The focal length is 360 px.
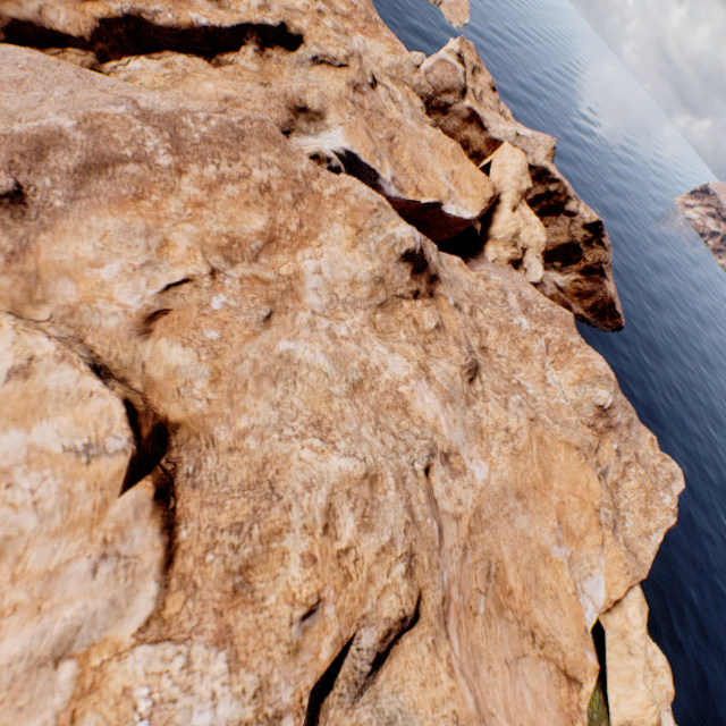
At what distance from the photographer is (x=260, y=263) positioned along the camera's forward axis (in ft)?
62.2

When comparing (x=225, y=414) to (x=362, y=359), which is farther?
(x=362, y=359)

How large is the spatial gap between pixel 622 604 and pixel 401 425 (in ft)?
95.9

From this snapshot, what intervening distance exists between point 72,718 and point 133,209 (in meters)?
17.1

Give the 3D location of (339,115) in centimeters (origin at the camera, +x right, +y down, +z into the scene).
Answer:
(-171, -1822, 2669)

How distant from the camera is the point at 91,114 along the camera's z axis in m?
15.7

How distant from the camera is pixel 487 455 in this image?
2034 cm

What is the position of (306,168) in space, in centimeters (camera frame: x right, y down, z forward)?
(-346, -1200, 2239)

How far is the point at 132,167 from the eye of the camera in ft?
52.8

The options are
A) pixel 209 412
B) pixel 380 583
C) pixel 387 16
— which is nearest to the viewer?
pixel 380 583

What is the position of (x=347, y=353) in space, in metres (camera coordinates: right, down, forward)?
(-0.81, -0.51, 19.22)

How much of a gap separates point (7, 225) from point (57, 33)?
15880 millimetres

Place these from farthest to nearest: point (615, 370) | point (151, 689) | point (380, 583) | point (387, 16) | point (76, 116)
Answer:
1. point (387, 16)
2. point (615, 370)
3. point (76, 116)
4. point (380, 583)
5. point (151, 689)

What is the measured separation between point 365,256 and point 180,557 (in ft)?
58.8

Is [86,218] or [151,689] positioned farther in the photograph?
[86,218]

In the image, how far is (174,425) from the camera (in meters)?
13.5

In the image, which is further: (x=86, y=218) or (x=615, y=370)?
(x=615, y=370)

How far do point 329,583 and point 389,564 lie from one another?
2.51m

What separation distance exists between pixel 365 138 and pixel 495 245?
69.9ft

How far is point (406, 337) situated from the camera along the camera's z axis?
22.5m

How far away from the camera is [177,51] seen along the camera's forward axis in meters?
24.5

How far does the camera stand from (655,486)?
120ft

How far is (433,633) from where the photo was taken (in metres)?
14.0
